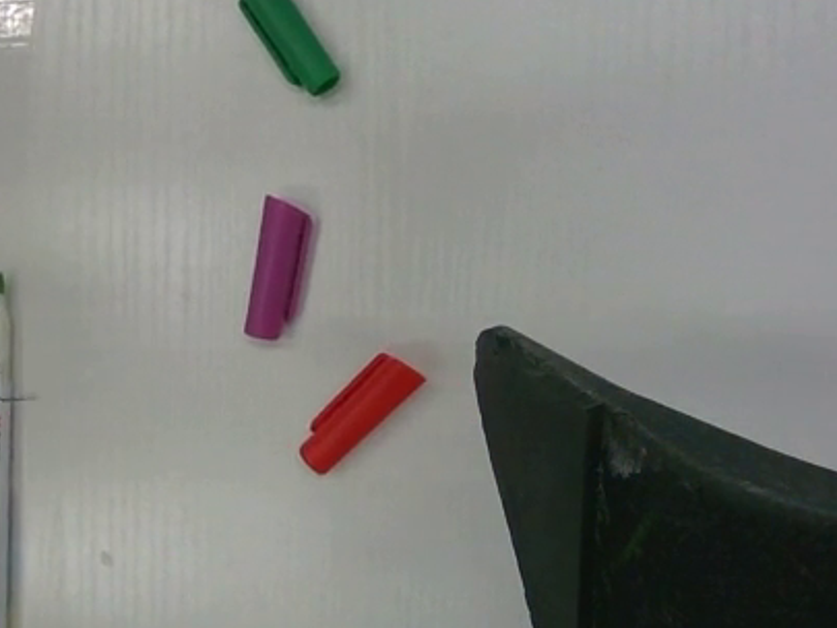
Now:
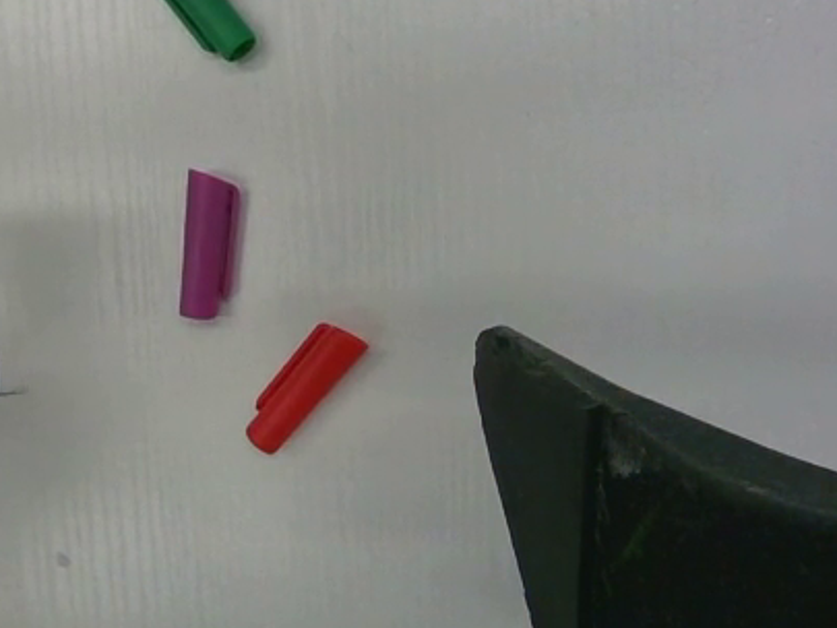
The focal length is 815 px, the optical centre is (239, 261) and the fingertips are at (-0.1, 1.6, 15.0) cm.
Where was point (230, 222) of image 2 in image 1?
[301, 249]
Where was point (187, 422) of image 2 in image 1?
[241, 437]
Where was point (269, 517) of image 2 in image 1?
[314, 535]
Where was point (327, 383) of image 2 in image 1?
[382, 411]
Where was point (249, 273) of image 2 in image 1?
[314, 299]
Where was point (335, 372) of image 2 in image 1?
[391, 402]
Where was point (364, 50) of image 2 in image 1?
[444, 95]
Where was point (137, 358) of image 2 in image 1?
[198, 372]
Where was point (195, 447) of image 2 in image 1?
[247, 461]
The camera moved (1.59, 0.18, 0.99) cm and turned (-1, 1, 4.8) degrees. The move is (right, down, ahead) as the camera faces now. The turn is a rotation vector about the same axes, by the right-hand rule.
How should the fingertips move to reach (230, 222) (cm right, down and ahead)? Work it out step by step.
In image 1: (301, 249)
Lens distortion: small
Without the rotation = (301, 249) rotated by (1, -1, -4.8) degrees = (285, 230)
Shift in x = 285 - 230 = 55 px
Pixels from centre = 285 - 239 = 46 px
Depth = (focal length × move right - pixels from centre × move ahead) / shift = (815 × 1.59 - 46 × 0.99) / 55 = (1295.85 - 45.54) / 55 = 1250.31 / 55 = 22.7 cm
Right of the camera = (x - centre x) × depth / focal length = (230 - 239) × 22.7 / 815 = -0.3 cm
Down from the camera = (y - centre y) × depth / focal length = (222 - 261) × 22.7 / 815 = -1.1 cm
From the fingertips = (right, down, depth) - fingertips = (-0.3, -1.1, 22.7) - (-0.1, 1.6, 15.0) = (-0.2, -2.7, 7.7) cm
Would the fingertips close on that exact spot? no
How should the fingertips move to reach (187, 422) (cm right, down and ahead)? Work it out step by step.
In image 1: (241, 437)
Lens distortion: small
Without the rotation = (241, 437) rotated by (1, -1, -4.8) degrees = (241, 422)
Shift in x = 241 - 187 = 54 px
Pixels from centre = 241 - 239 = 2 px
Depth = (focal length × move right - pixels from centre × move ahead) / shift = (815 × 1.59 - 2 × 0.99) / 54 = (1295.85 - 1.98) / 54 = 1293.87 / 54 = 24.0 cm
Right of the camera = (x - centre x) × depth / focal length = (187 - 239) × 24.0 / 815 = -1.5 cm
Down from the camera = (y - centre y) × depth / focal length = (422 - 261) × 24.0 / 815 = 4.7 cm
From the fingertips = (right, down, depth) - fingertips = (-1.5, 4.7, 24.0) - (-0.1, 1.6, 15.0) = (-1.4, 3.1, 9.0) cm
Would the fingertips close on that exact spot? no
